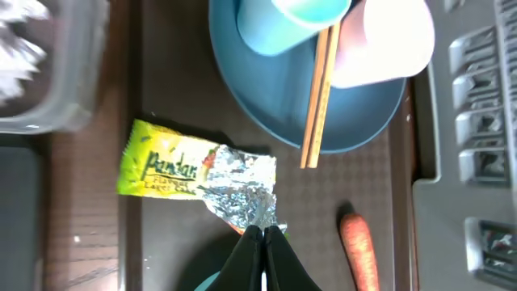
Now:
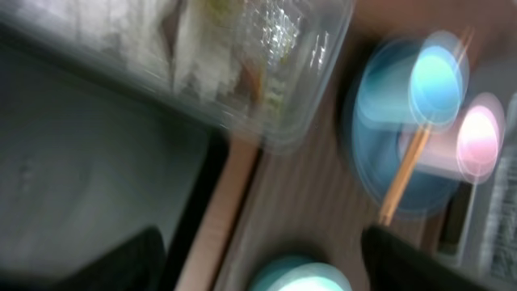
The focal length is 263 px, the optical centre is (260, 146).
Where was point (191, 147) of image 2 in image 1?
[16, 174]
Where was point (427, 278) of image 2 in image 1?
on the gripper
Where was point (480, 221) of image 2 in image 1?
[450, 128]
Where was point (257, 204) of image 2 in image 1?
[147, 210]
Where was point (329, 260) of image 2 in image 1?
hidden
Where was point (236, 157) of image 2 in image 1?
[93, 163]
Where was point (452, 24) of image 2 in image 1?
out of view
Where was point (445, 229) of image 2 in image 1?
[418, 152]
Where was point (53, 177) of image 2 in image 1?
out of view
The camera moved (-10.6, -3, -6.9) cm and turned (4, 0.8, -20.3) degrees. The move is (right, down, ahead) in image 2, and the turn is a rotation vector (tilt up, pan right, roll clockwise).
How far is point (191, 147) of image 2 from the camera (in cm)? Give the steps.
Same point in image 1: (16, 174)
Lens distortion: small
With the camera's turn undone = (16, 174) rotated by (-4, -0.8, 20.3) degrees = (12, 104)
Shift in x = 12 - 191 = -179 px
Pixels from centre = 12 - 260 = -248 px
Depth = (focal length * move right - pixels from centre * move ahead) / shift = (263 * (-10.6) - (-248) * (-6.9)) / (-179) = (-2787.8 - 1711.2) / (-179) = -4499 / (-179) = 25.1 cm
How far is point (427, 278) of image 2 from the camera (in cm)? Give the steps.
Same point in image 1: it moves with the camera, so can't triangulate
Estimated depth ~ 5.9 cm
